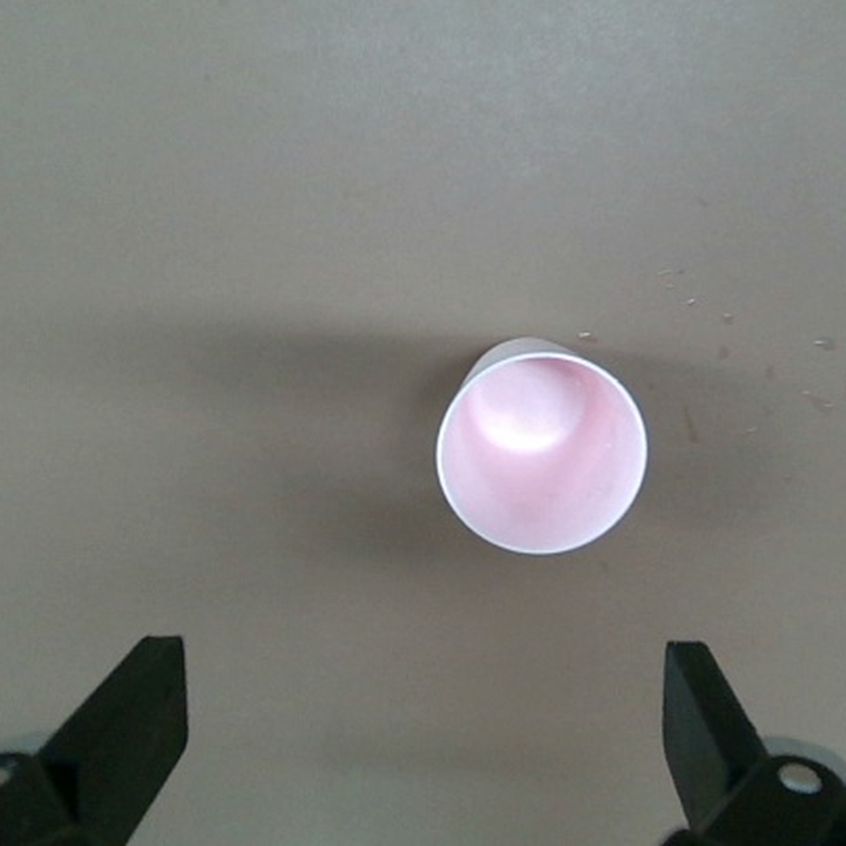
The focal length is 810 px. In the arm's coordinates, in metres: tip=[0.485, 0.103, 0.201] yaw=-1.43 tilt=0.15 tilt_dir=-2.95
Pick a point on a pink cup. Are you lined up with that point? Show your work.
Pink cup: pixel (541, 442)
Going straight down, the gripper lands at: (448, 434)
Gap right in the picture ~ 0.040 m
Gap up in the picture ~ -0.030 m
Picture right, in the arm's axes = (cos(yaw), sin(yaw)) = (cos(-1.43), sin(-1.43)) = (0.140, -0.990)
Picture up, in the arm's axes = (-sin(yaw), cos(yaw)) = (0.990, 0.140)
Move = gap right * picture right + gap up * picture up = 0.040 * (0.140, -0.990) + (-0.030) * (0.990, 0.140) = (-0.024, -0.044) m
New position = tip + move = (0.485, 0.103) + (-0.024, -0.044) = (0.461, 0.059) m
Distance to move = sqrt((-0.024)**2 + (-0.044)**2) = 0.050 m
Lined up (within 0.02 m)? 0.050 >= 0.02, so no
